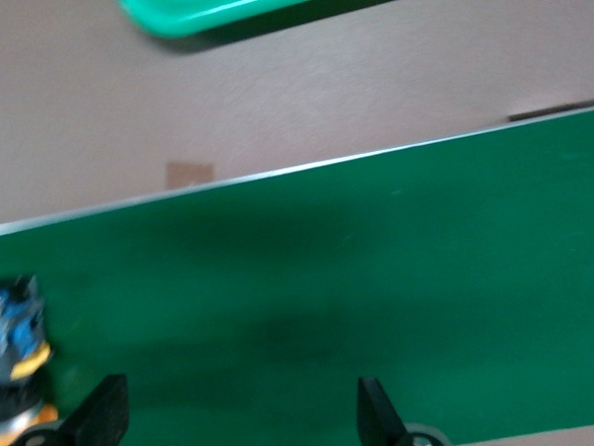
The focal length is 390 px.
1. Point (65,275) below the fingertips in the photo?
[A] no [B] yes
[A]
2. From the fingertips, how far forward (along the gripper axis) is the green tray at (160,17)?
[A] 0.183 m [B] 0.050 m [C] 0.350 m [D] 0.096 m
[B]
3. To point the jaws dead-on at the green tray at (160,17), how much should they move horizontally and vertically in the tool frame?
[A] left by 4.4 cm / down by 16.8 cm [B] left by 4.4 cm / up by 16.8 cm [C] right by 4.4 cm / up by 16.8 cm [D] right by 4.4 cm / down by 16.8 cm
[B]
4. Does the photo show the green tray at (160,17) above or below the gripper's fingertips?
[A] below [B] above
[B]
